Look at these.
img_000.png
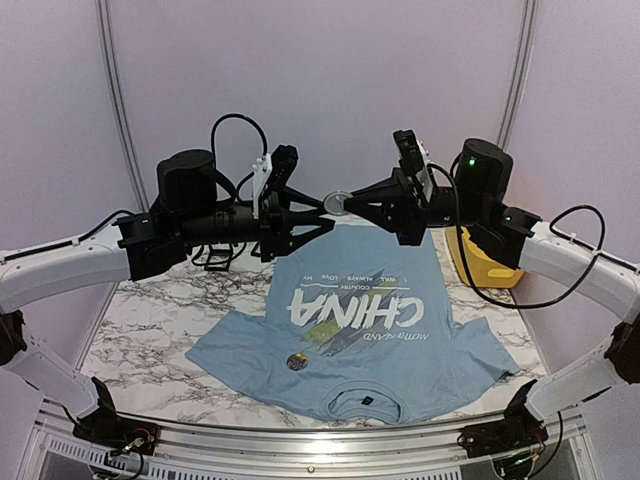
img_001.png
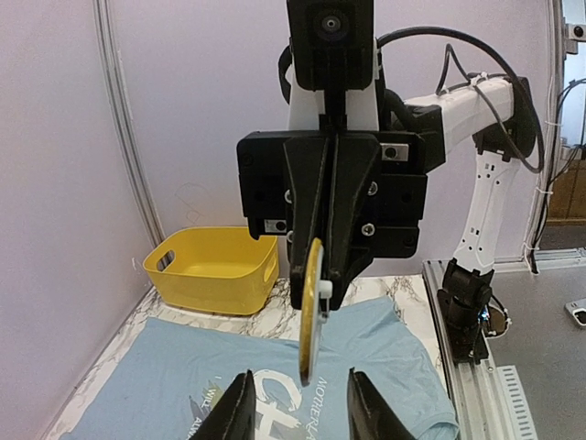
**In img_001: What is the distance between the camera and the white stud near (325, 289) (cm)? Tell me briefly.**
8.9 centimetres from the camera.

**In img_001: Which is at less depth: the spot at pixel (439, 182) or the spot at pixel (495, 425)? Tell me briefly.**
The spot at pixel (495, 425) is closer to the camera.

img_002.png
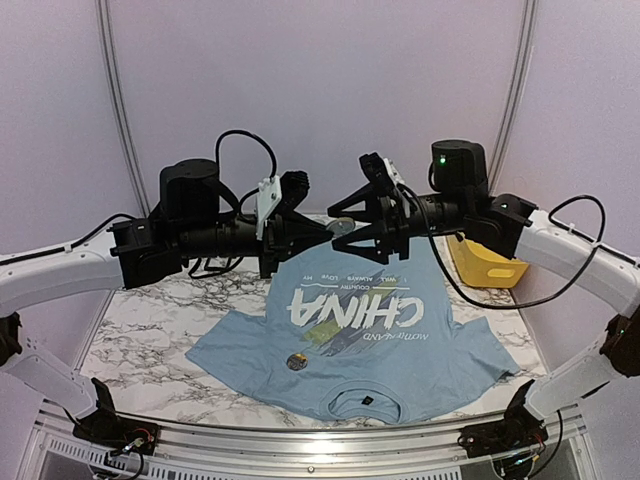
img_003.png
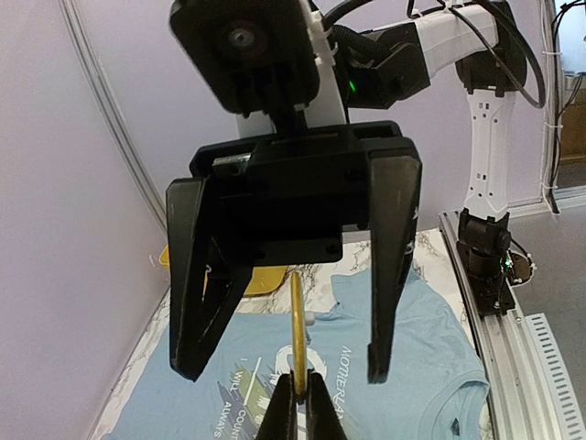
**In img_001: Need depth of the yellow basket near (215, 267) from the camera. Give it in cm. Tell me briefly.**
Estimated at 83.1 centimetres.

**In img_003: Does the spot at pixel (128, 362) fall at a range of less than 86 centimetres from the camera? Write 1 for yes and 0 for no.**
1

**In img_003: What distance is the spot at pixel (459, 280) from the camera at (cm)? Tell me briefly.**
Roughly 52.7 centimetres from the viewpoint.

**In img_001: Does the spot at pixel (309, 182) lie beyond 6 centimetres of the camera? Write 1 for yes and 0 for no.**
1

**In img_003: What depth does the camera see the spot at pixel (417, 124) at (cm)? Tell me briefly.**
Its depth is about 59.5 centimetres.

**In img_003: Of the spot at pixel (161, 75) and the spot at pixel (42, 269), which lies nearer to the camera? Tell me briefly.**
The spot at pixel (42, 269), I think.

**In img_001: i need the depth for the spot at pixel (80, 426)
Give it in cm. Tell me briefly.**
It's 39.1 centimetres away.

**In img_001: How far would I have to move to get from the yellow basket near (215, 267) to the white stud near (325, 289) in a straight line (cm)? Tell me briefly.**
It's about 78.5 centimetres.

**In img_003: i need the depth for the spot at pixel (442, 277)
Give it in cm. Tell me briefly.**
About 54.0 centimetres.

